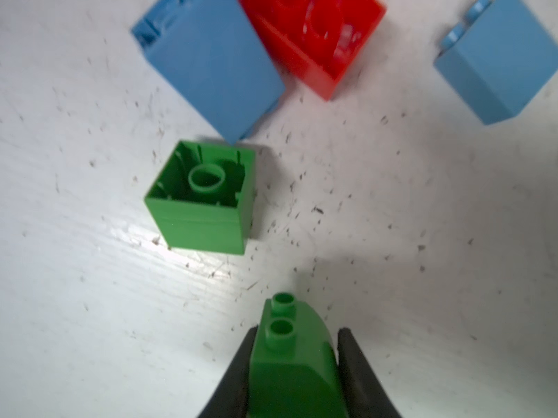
Q1. What's the camera's distance to the surface at (521,208)? Report lengths in cm. Just the number.
A1. 10.6

Q2. What's the distance between the surface at (31,267) and the surface at (123,248)? Report lengths in cm. Just the number.
A2. 4.2

Q3. the depth at the surface at (211,43)? Report lengths in cm. Just the number.
A3. 7.5

Q4. What's the distance to the surface at (123,248) from the camera position? Report lengths in cm. Just the number.
A4. 11.5

Q5. Can you tell how far the surface at (521,114) is from the camera? Report lengths in cm. Just the number.
A5. 10.2

Q6. I'd like the distance from the camera to the surface at (31,267). Report lengths in cm. Just the number.
A6. 11.8

Q7. I'd like the distance from the camera to the surface at (63,347). Report lengths in cm. Just the number.
A7. 12.0

Q8. From this vantage point, how far off is the surface at (438,213)? Report lengths in cm. Just the number.
A8. 10.8

